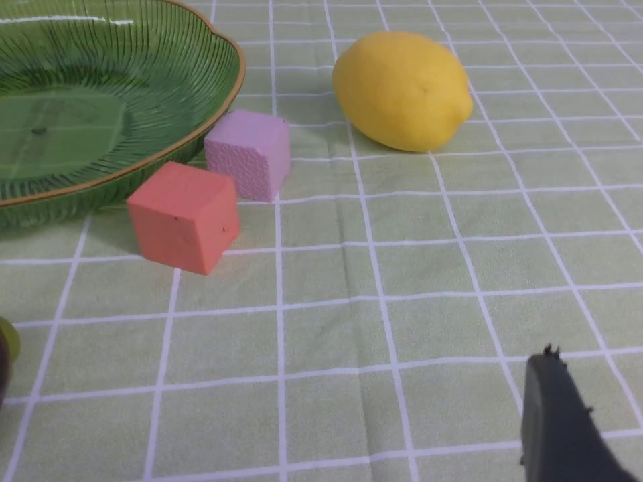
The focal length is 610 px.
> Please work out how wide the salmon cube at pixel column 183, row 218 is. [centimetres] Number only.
5.8
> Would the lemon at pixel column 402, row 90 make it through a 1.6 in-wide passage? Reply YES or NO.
NO.
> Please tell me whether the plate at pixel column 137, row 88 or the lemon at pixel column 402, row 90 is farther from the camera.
plate
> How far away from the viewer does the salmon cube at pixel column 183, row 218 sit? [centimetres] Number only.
27.5
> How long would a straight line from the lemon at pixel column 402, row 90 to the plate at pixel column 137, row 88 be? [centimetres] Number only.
19.4
